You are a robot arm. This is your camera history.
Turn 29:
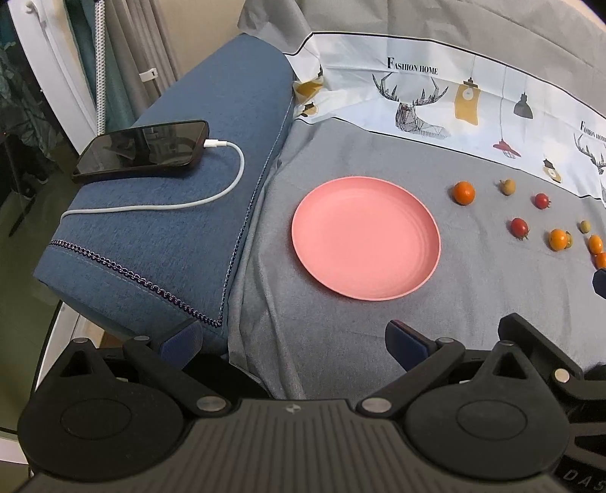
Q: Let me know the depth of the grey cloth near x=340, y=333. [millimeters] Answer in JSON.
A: {"answer_mm": 312}
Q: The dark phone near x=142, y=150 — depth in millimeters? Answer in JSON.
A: {"answer_mm": 250}
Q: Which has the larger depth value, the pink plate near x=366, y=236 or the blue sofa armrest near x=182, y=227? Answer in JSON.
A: {"answer": "pink plate"}
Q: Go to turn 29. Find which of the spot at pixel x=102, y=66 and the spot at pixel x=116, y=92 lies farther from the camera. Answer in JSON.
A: {"answer": "spot at pixel x=116, y=92"}
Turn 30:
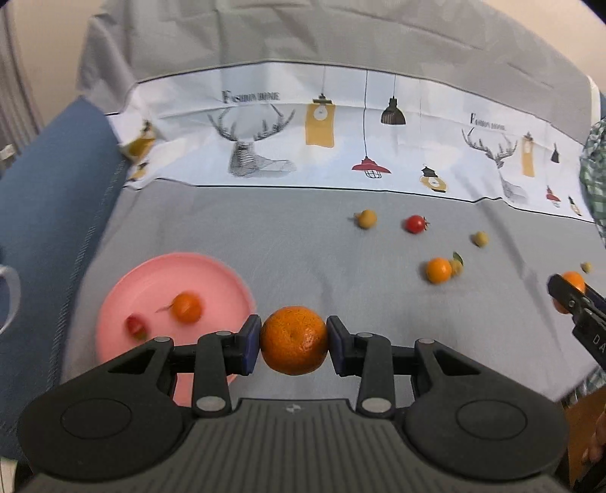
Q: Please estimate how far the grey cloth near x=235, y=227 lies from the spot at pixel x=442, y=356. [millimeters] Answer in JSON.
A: {"answer_mm": 378}
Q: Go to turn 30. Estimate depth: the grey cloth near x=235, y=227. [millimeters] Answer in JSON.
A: {"answer_mm": 425}
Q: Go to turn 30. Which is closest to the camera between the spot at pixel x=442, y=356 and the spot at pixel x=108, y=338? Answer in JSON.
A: {"answer": "spot at pixel x=442, y=356"}
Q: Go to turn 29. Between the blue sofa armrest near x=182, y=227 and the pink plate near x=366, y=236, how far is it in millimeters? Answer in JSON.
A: {"answer_mm": 240}
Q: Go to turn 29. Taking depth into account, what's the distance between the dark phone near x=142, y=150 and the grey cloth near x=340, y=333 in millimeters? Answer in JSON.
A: {"answer_mm": 298}
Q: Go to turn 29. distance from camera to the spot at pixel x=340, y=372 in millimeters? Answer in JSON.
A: {"answer_mm": 290}
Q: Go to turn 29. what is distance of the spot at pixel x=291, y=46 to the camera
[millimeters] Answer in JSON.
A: {"answer_mm": 487}
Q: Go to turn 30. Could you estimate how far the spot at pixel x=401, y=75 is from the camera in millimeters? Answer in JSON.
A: {"answer_mm": 507}
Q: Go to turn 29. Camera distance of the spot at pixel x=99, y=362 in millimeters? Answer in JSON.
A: {"answer_mm": 68}
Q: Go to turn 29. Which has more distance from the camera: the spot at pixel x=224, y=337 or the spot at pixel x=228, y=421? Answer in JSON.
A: {"answer": "spot at pixel x=224, y=337"}
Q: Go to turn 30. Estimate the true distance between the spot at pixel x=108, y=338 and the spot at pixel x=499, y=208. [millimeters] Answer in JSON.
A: {"answer_mm": 710}
